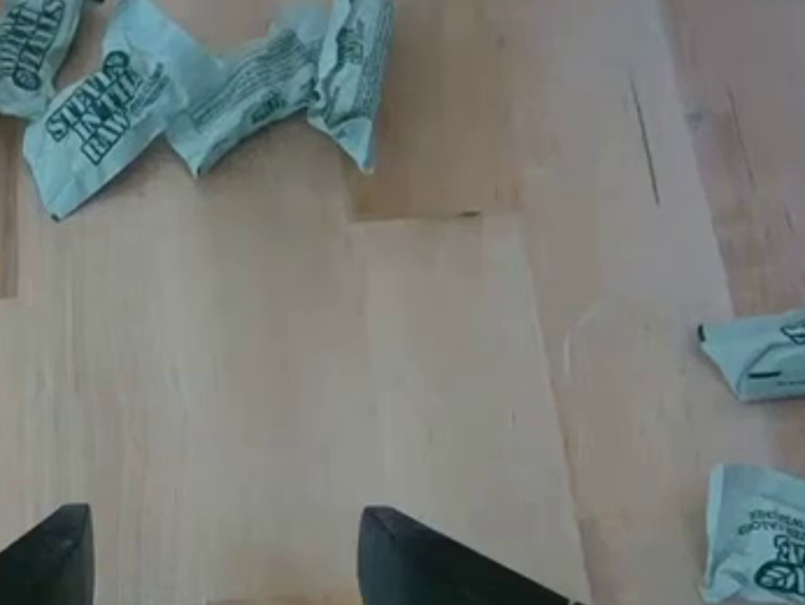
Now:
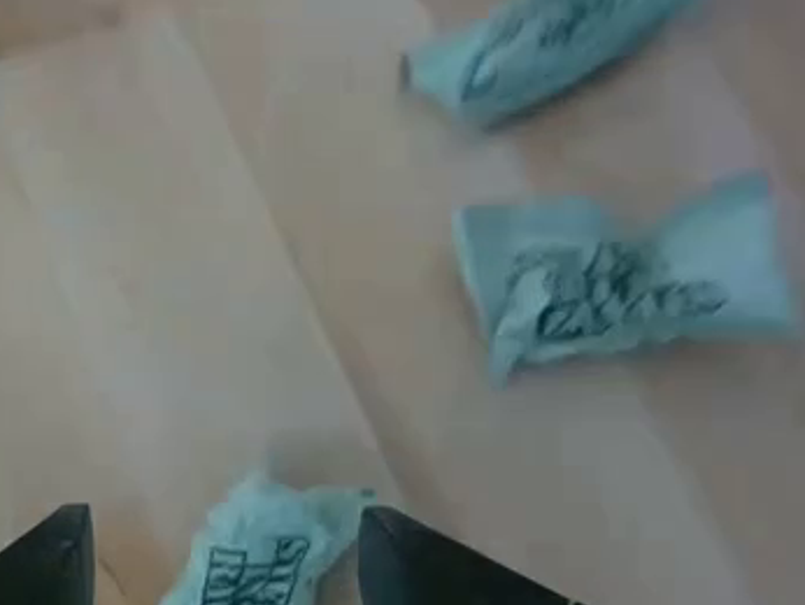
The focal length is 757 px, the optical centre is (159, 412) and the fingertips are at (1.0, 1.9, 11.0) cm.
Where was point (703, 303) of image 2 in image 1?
out of view
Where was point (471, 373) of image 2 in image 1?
[687, 590]
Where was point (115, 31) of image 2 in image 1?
[470, 228]
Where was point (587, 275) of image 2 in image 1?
out of view
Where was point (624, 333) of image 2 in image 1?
out of view
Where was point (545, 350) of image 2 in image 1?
[758, 594]
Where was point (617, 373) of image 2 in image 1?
out of view
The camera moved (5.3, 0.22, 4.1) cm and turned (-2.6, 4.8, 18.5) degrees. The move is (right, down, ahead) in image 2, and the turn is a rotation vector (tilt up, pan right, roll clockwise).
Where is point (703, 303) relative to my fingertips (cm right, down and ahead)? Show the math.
Same point in image 1: out of view, so can't triangulate
Depth by eye ≈ 12.8 cm
Right of the camera = (x - centre x) · depth / focal length = (703 - 159) · 12.8 / 757 = 9.2 cm
Down from the camera = (y - centre y) · depth / focal length = (303 - 412) · 12.8 / 757 = -1.8 cm
Offset = (right, down, depth) - fingertips = (9.2, -1.8, 12.8) - (1.0, 1.9, 11.0) = (8.2, -3.7, 1.8) cm
Between the fingers? no
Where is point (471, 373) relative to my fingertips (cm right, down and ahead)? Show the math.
Same point in image 1: (687, 590)
Lens distortion: small
Corrected for the turn = (687, 590) rotated by (2.6, -4.8, -18.5) degrees = (618, 390)
Disparity in x = 618 - 471 = 147 px
Pixels from centre = 618 - 159 = 459 px
Depth = (focal length · move right - pixels from centre · move ahead) / disparity = (757 · 5.3 - 459 · 4.1) / 147 = (4012.1 - 1881.9) / 147 = 2130.2 / 147 = 14.5 cm
Right of the camera = (x - centre x) · depth / focal length = (471 - 159) · 14.5 / 757 = 6.0 cm
Down from the camera = (y - centre y) · depth / focal length = (373 - 412) · 14.5 / 757 = -0.7 cm
Offset = (right, down, depth) - fingertips = (6.0, -0.7, 14.5) - (1.0, 1.9, 11.0) = (5.0, -2.6, 3.5) cm
Between the fingers? no
